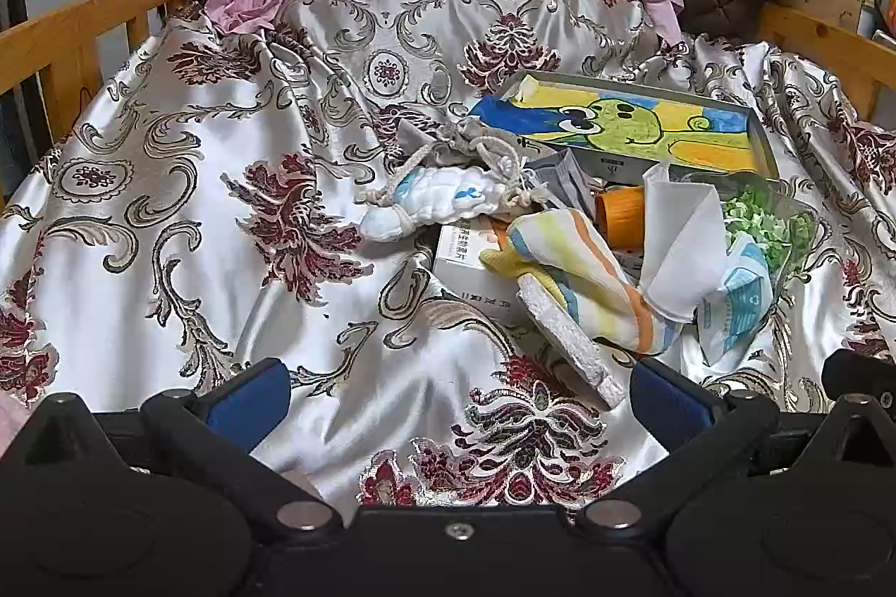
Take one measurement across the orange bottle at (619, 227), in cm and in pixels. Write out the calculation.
True size ≈ 5.0 cm
Edge pixels: (619, 187), (619, 250)
Apparent size = 250 - 187 = 63 px
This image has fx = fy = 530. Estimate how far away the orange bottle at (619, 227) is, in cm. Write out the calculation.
Distance from the camera = focal length × true size / apparent size = 530 × 5.0 / 63 = 42.1 cm
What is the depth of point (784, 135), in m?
0.600
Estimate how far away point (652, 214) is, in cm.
33.5
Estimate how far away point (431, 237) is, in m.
0.397
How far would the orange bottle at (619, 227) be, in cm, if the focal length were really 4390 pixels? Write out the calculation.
Distance from the camera = focal length × true size / apparent size = 4390 × 5.0 / 63 = 348.4 cm
